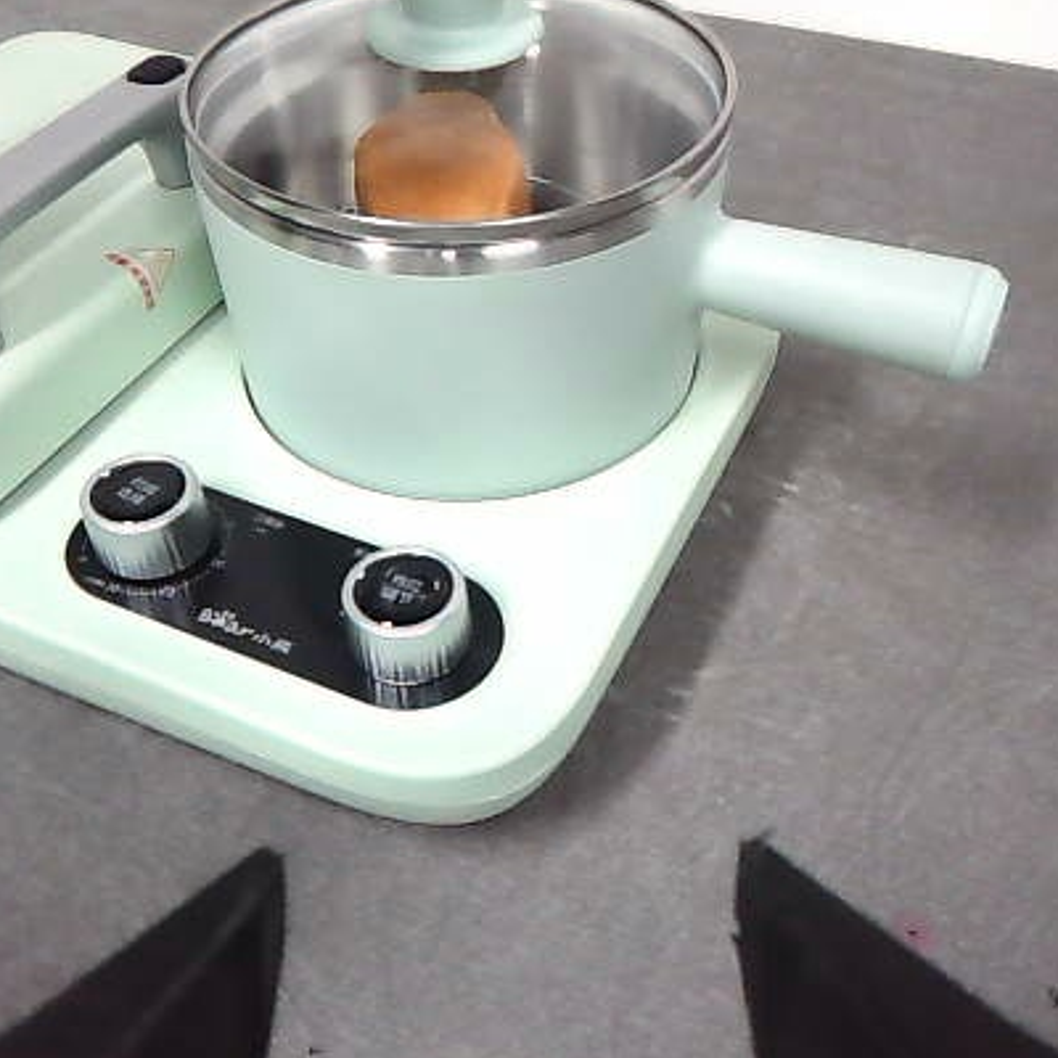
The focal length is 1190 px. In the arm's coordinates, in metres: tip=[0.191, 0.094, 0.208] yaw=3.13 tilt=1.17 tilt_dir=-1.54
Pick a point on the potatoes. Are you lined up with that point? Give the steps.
Potatoes: pixel (443, 162)
Spot straight below the gripper: below the image
Error right in the image: about -0.022 m
Error up in the image: about 0.258 m
Image right, in the arm's axes = (cos(yaw), sin(yaw)) = (cos(3.13), sin(3.13)) = (-1.000, 0.012)
Image up, in the arm's axes = (-sin(yaw), cos(yaw)) = (-0.012, -1.000)
Move = error right * image right + error up * image up = -0.022 * (-1.000, 0.012) + 0.258 * (-0.012, -1.000) = (0.019, -0.258) m
Goal = tip + move = (0.191, 0.094) + (0.019, -0.258) = (0.210, -0.164) m
Distance to move = sqrt(0.019^2 + (-0.258)^2) = 0.259 m
Lined up (within 0.02 m)? 0.259 >= 0.02, so no
